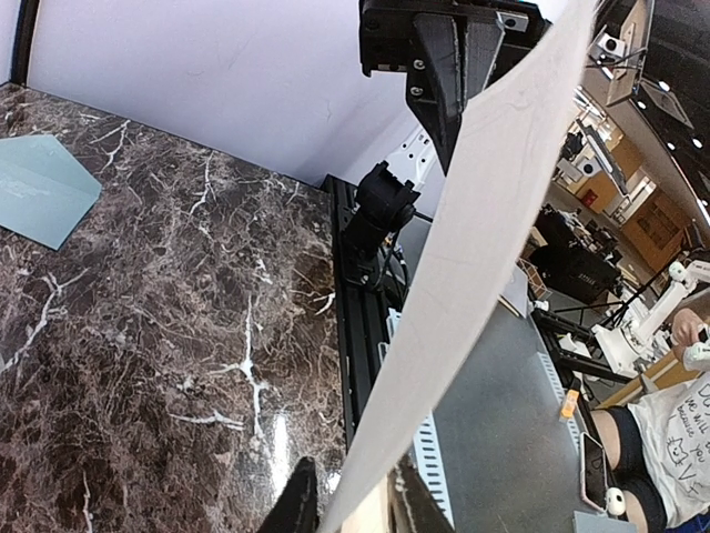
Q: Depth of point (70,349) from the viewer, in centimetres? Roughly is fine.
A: 28
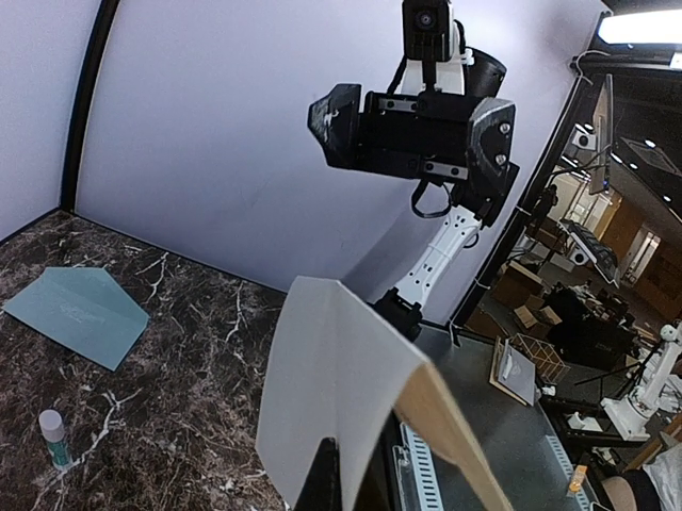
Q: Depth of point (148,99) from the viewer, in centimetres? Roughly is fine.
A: 65
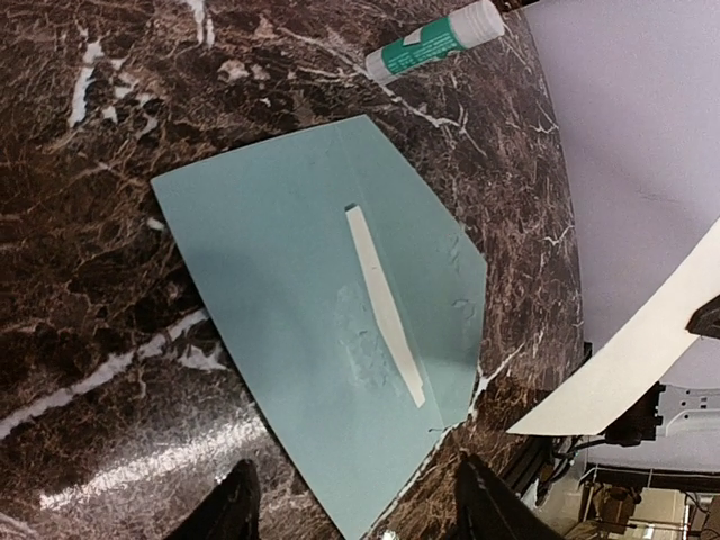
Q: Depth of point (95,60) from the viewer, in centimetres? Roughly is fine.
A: 11
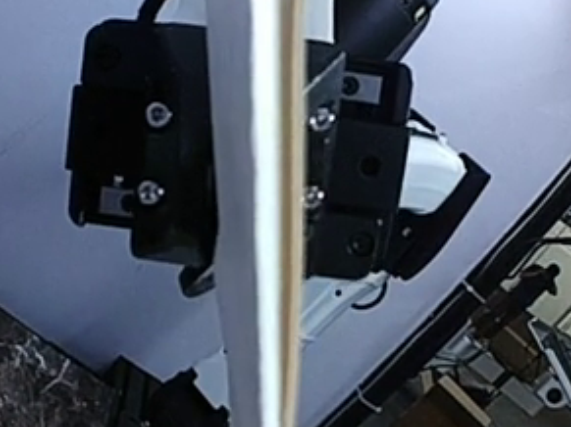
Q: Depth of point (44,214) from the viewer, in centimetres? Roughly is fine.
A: 77
